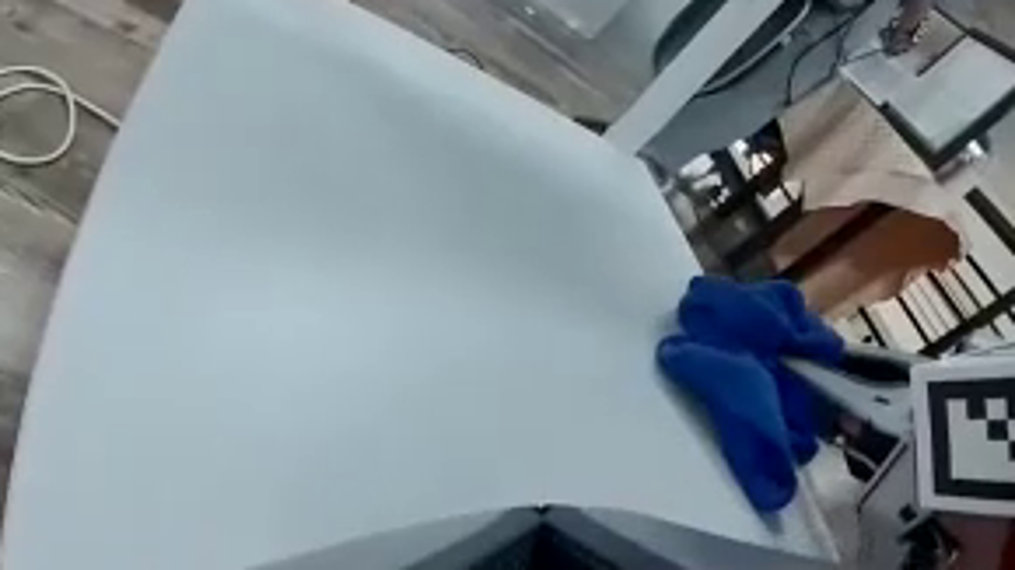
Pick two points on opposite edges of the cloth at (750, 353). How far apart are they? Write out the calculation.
Physical size ~ 12.8 cm
Edges: (699, 276), (814, 448)
Apparent size = sqrt((814 - 699)**2 + (448 - 276)**2) = 207 px
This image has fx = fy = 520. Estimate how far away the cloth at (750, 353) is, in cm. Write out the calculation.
Distance = focal length * physical size / apparent size = 520 * 12.8 / 207 = 32.2 cm
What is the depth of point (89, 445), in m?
0.10
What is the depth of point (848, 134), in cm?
143.9
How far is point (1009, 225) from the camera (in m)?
1.81
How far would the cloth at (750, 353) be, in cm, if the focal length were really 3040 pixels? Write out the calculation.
Distance = focal length * physical size / apparent size = 3040 * 12.8 / 207 = 188.0 cm
